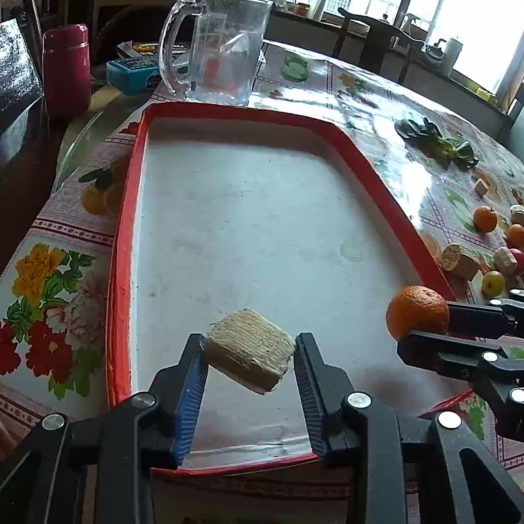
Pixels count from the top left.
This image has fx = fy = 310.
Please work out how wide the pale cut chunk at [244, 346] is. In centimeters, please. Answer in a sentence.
To grasp the pale cut chunk at [244, 346], the gripper must open about 3.1 centimetres.
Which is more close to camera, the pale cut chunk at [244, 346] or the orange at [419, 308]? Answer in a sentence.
Comparing how far the pale cut chunk at [244, 346] and the orange at [419, 308] are from the camera, the nearer is the pale cut chunk.
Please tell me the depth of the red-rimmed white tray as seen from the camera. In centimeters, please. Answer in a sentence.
The estimated depth of the red-rimmed white tray from the camera is 23.4 centimetres.
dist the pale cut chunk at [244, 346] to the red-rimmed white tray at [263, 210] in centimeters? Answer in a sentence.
In the real scene, the pale cut chunk at [244, 346] and the red-rimmed white tray at [263, 210] are separated by 14.5 centimetres, point to point.
